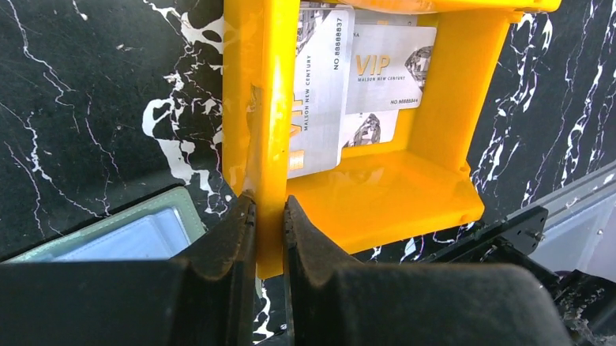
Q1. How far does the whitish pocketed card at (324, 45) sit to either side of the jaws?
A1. Right by 2.7 cm

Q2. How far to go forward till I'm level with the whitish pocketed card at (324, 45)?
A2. 7.0 cm

